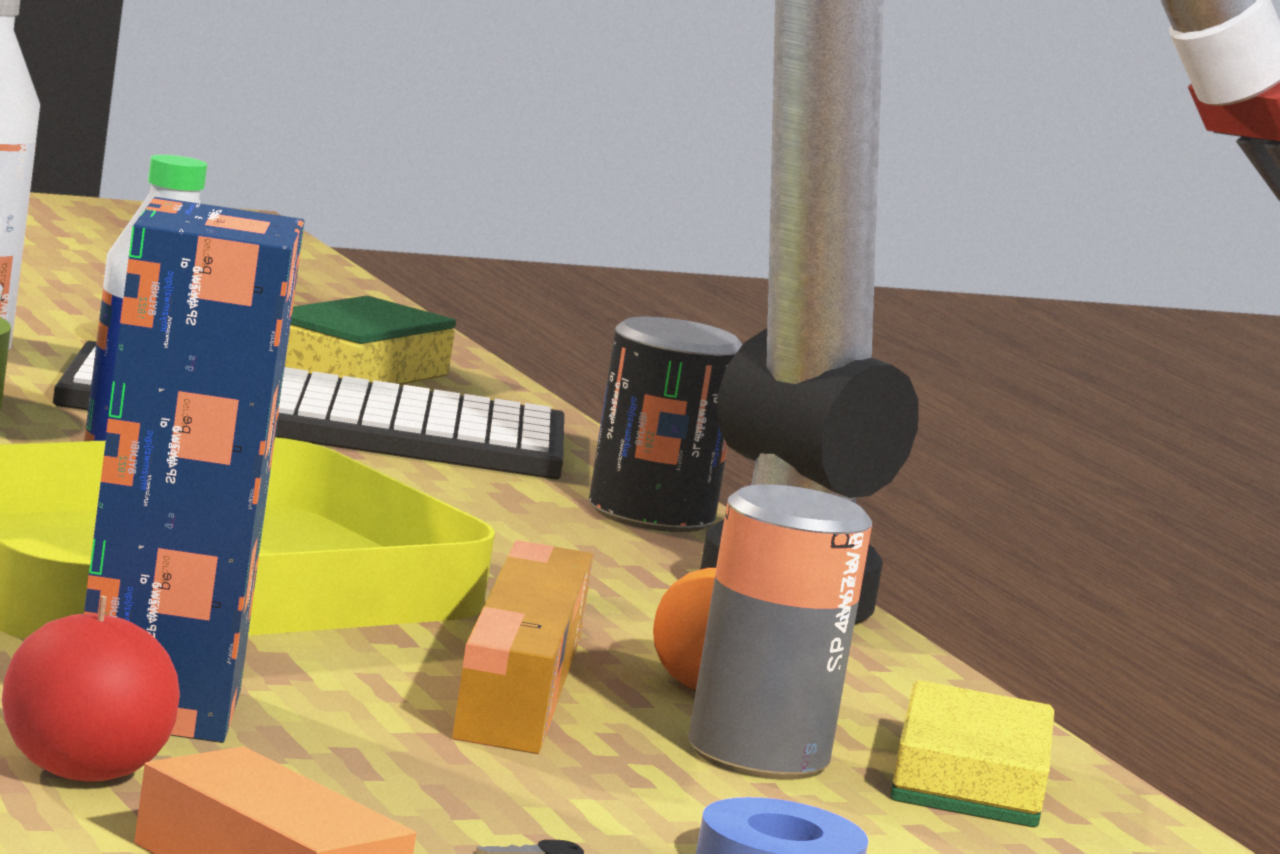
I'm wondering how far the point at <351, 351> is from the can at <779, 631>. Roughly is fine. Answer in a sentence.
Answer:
The real-world distance between the can at <779, 631> and the point at <351, 351> is approximately 2 feet.
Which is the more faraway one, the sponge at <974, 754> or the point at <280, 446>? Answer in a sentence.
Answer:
Between the sponge at <974, 754> and the point at <280, 446>, the more distant from the lens is the point at <280, 446>.
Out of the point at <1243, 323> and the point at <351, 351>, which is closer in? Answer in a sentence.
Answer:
Looking at the point at <1243, 323> and the point at <351, 351>, the camera sits closer to the point at <351, 351>.
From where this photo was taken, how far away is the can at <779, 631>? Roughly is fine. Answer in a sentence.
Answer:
The distance between the lens and the can at <779, 631> is 5 feet.
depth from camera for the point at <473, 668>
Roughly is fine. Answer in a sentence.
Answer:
The depth of the point at <473, 668> is 5 feet.
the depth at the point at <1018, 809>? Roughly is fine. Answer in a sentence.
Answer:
Measured from the camera, the point at <1018, 809> is 5 feet away.
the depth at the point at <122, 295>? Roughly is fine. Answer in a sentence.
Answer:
The estimated depth of the point at <122, 295> from the camera is 6 feet.
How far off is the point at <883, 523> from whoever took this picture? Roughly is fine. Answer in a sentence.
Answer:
The estimated depth of the point at <883, 523> from the camera is 17 feet.
